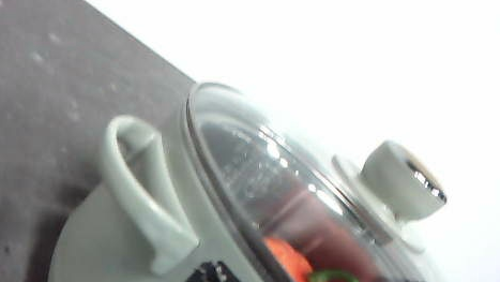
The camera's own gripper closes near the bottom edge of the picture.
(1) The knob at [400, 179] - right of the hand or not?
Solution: Yes.
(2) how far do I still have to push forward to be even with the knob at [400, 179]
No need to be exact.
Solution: Around 13 centimeters.
